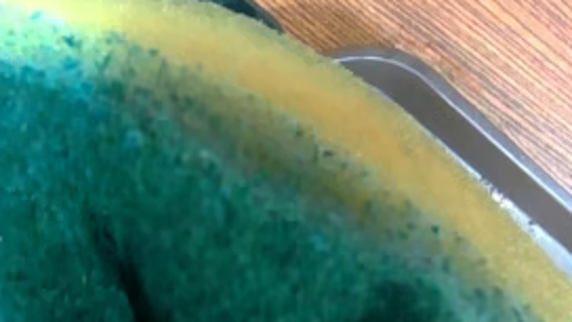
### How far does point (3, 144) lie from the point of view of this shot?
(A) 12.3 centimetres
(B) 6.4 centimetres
(B) 6.4 centimetres

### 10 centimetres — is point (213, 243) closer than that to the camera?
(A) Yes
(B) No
(A) Yes

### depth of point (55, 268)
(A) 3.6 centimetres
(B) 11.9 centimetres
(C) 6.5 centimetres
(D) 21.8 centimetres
(C) 6.5 centimetres

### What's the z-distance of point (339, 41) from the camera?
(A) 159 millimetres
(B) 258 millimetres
(B) 258 millimetres

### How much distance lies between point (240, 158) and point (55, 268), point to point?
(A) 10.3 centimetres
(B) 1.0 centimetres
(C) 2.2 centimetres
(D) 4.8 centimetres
(C) 2.2 centimetres

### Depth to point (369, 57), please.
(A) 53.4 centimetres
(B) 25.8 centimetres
(B) 25.8 centimetres

